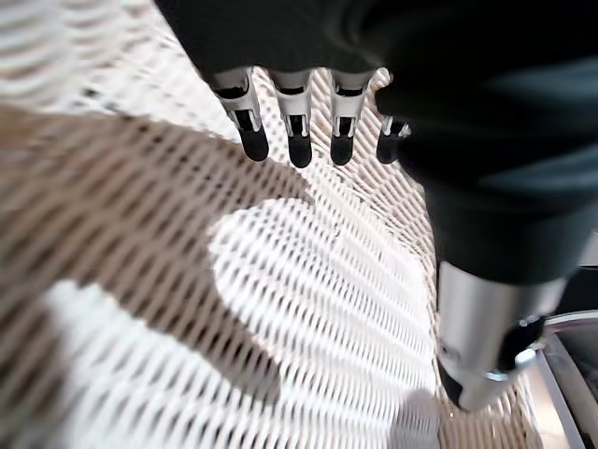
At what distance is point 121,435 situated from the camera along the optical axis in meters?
0.086

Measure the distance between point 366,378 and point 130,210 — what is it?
0.149 meters

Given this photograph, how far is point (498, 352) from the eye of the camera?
0.074 meters

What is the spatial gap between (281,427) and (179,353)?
0.054 metres

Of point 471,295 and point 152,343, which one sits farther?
point 152,343

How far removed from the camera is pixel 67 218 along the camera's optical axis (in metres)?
0.093

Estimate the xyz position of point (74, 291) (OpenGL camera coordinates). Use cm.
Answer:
(-7.0, -1.6, -8.8)

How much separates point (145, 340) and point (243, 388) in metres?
0.042

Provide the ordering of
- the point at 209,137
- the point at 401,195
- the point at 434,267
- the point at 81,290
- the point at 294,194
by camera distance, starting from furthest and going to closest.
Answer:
1. the point at 434,267
2. the point at 401,195
3. the point at 294,194
4. the point at 209,137
5. the point at 81,290

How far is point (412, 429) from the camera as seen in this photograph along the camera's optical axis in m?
0.186

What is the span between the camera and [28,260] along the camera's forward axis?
0.083m

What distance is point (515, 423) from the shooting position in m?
0.210

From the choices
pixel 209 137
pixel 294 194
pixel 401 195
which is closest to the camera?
pixel 209 137

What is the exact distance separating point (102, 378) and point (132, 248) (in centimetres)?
4.1

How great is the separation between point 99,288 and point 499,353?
0.381 ft

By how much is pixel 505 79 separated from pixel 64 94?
0.430 ft

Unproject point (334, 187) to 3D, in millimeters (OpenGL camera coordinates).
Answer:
(21, 39, -218)

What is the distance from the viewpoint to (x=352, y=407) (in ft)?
0.505

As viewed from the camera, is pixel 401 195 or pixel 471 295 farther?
pixel 401 195

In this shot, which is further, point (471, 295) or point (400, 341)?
point (400, 341)

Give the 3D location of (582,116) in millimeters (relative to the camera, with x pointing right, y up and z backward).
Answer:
(40, 18, -42)

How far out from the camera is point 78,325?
87mm

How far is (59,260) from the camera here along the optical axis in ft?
0.289
